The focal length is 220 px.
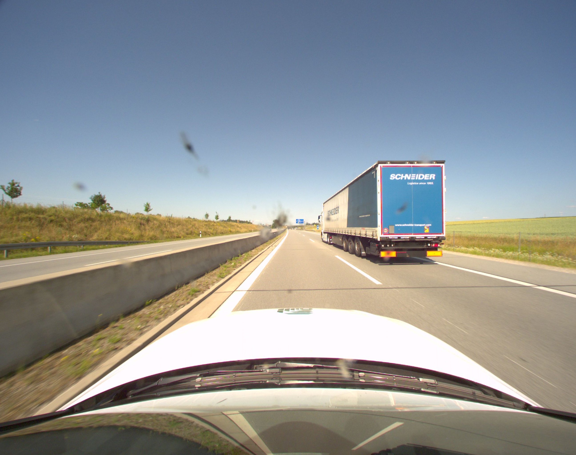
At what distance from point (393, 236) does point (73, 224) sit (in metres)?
27.9

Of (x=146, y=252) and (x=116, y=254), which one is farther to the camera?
(x=146, y=252)

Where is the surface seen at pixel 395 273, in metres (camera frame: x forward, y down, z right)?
(6.90, 1.50, 3.30)

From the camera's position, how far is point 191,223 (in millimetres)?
47291

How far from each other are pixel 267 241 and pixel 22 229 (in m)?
19.4

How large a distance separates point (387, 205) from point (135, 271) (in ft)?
23.8

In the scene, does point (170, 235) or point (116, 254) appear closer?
point (116, 254)

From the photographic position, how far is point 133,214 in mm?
31149

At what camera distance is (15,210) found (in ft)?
57.0

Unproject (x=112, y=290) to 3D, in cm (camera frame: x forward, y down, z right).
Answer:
(366, 109, -305)

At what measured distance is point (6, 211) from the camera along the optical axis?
658 inches

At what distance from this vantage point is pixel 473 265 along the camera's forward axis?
8.19m

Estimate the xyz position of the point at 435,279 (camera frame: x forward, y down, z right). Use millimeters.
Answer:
(6114, 1500, 4071)

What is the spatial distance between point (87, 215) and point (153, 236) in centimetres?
713

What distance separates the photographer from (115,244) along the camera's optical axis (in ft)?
59.4

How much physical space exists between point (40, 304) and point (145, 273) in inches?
73.4

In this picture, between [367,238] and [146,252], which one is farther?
[146,252]

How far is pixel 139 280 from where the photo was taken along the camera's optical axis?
4285mm

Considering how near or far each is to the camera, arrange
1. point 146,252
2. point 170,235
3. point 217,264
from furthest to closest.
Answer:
point 170,235, point 146,252, point 217,264

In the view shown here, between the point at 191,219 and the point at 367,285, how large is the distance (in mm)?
52948

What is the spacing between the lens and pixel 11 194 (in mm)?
21828

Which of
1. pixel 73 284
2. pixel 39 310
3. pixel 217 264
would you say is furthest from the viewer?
pixel 217 264

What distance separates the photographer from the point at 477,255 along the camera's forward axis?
1090cm
